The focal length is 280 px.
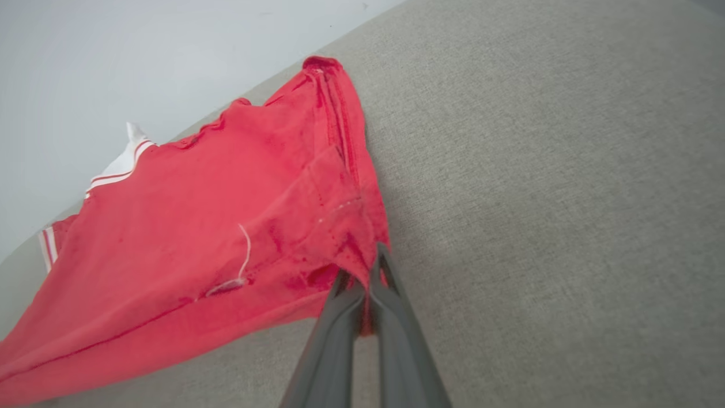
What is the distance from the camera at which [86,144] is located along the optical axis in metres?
0.545

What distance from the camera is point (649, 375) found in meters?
0.109

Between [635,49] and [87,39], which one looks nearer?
[635,49]

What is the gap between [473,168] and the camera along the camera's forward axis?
0.176 m

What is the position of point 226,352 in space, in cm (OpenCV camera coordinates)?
(-8.8, 9.6, 18.2)

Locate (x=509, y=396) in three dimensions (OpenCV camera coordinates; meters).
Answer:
(0.065, 0.086, 0.125)

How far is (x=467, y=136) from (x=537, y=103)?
49 millimetres

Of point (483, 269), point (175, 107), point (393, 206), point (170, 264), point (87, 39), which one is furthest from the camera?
point (175, 107)

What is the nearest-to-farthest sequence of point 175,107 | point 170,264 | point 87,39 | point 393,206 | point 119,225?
point 393,206 < point 170,264 < point 119,225 < point 87,39 < point 175,107

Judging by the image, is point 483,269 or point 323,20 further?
point 323,20

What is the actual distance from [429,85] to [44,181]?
32.51 inches

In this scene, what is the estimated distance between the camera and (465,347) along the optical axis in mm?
138

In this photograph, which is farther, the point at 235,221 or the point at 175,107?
the point at 175,107

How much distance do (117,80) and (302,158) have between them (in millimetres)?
492

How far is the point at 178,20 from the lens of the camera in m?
0.430

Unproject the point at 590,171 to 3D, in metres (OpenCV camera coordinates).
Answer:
(0.123, -0.018, 0.151)

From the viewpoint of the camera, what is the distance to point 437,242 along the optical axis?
16.3cm

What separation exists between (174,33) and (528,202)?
0.558 metres

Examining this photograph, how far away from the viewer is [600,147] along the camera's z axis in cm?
15.5

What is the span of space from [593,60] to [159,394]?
0.372 metres

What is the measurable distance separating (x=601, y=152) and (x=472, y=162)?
0.068 meters

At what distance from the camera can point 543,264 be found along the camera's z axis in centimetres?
14.0

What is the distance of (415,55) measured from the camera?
256 mm
